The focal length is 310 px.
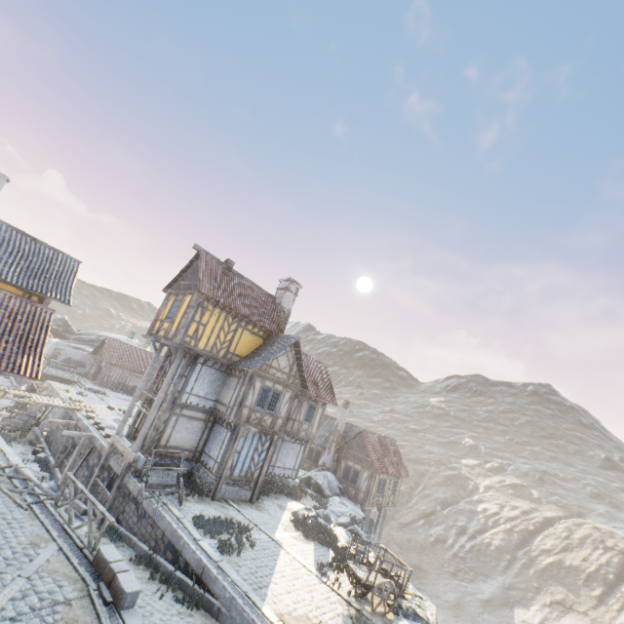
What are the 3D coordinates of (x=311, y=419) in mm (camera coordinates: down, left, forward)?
(8077, 37, 23391)

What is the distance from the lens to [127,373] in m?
42.2

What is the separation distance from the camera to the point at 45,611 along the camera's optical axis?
23.1ft

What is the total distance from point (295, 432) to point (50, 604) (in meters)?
16.0

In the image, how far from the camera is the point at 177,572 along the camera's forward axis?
452 inches

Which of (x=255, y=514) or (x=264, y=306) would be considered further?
(x=264, y=306)

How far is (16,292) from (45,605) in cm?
1618

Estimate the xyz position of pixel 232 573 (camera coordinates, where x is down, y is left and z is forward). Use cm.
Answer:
(895, 272, 1067)

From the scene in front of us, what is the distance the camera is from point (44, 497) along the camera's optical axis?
36.4ft

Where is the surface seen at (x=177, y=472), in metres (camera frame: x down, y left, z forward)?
(8.21, 6.86, 15.98)

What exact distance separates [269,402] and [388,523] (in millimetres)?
40047

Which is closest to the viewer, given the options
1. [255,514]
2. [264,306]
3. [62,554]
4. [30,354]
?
[62,554]

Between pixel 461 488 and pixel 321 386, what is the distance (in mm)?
49388

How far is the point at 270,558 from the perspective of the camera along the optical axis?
1284cm

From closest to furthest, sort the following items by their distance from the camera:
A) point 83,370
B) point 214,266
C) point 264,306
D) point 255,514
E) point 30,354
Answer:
point 30,354
point 255,514
point 214,266
point 264,306
point 83,370

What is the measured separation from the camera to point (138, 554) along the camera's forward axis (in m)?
13.0

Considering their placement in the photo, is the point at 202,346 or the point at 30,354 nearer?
the point at 30,354

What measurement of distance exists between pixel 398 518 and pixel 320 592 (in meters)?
43.7

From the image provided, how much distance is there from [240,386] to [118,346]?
110ft

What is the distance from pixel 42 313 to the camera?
15297 mm

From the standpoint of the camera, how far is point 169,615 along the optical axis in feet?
31.1

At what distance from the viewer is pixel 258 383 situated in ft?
61.5

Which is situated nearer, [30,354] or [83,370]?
[30,354]
